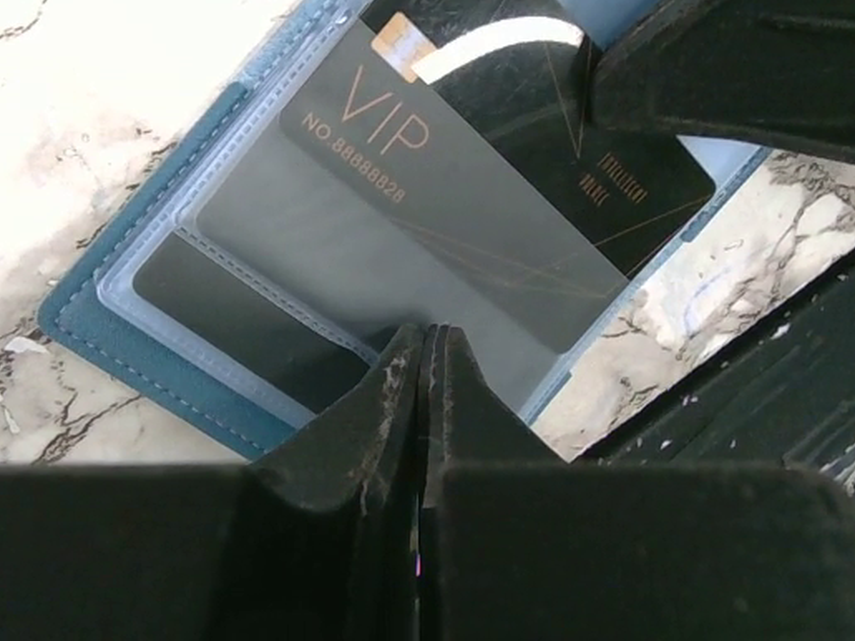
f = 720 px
in the image, relative to the card holder @ (216, 354), is the black VIP card @ (480, 39) left or right? right
Which direction, right or left, would a robot push the dark grey VIP card @ (181, 283) to get it to the black VIP card @ (480, 39)? right
Would advancing the gripper 70 mm along its pointing direction leave the fingertips short of the point level with the black VIP card @ (480, 39)? Answer yes or no. no
